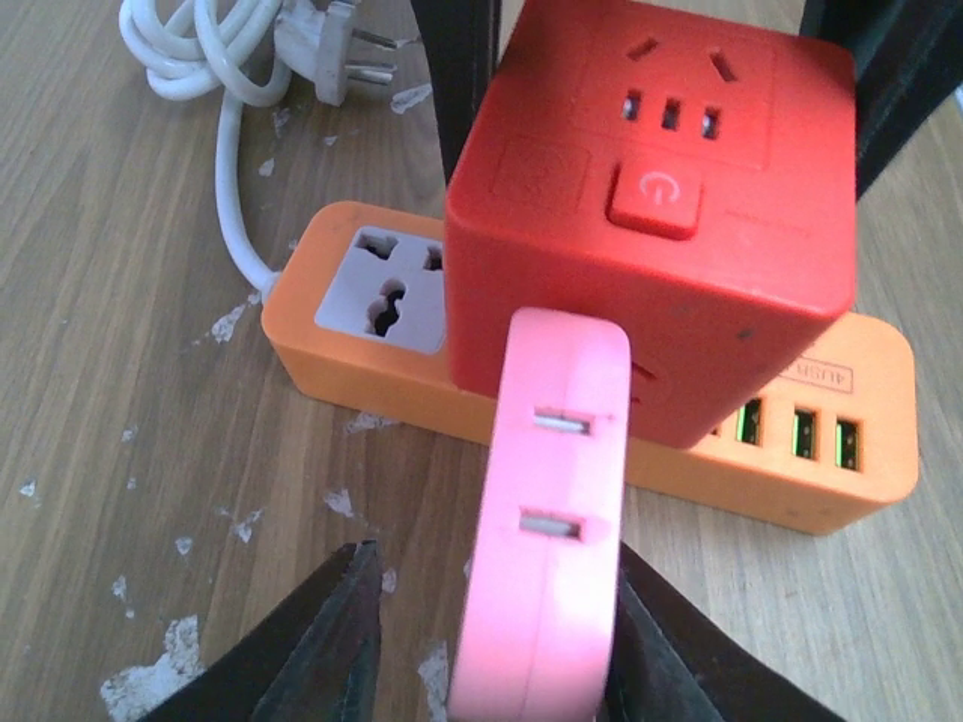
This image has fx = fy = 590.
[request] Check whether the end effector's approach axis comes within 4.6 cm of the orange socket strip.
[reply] nope
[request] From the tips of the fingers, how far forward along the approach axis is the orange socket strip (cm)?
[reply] 4.0
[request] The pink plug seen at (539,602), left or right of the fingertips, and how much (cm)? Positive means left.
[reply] -0.7
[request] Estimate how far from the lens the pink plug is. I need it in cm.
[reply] 7.2
